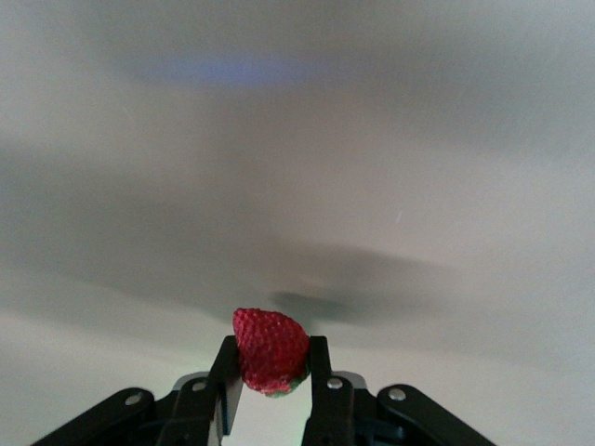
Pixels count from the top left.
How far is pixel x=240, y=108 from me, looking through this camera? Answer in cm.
11.2 centimetres.
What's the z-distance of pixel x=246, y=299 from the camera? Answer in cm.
17.3 centimetres.
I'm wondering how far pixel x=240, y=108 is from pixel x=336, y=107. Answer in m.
0.030 metres.
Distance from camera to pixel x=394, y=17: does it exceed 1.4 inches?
Yes.
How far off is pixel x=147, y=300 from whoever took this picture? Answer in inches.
7.4 inches.
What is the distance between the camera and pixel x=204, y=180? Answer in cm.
13.3 centimetres.
